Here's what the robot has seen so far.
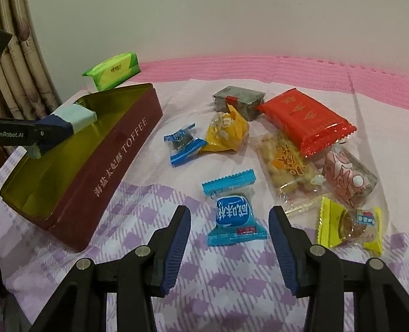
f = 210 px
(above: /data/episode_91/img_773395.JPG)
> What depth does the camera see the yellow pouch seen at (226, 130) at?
198 millimeters
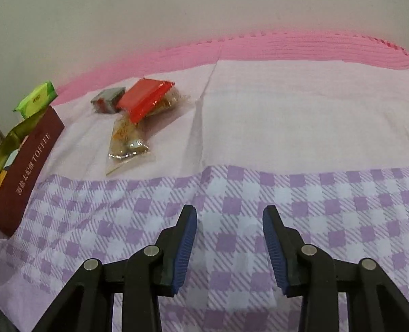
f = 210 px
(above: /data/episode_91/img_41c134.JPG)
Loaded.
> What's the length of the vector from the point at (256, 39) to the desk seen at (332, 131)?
325 millimeters
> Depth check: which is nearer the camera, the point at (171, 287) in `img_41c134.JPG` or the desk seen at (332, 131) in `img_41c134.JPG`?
the point at (171, 287) in `img_41c134.JPG`
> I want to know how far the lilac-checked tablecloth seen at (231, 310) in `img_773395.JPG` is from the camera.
112 millimeters
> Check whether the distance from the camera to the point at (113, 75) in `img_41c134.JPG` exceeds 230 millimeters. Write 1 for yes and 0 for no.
1
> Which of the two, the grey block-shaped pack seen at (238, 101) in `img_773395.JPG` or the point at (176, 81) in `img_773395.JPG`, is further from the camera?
the point at (176, 81) in `img_773395.JPG`
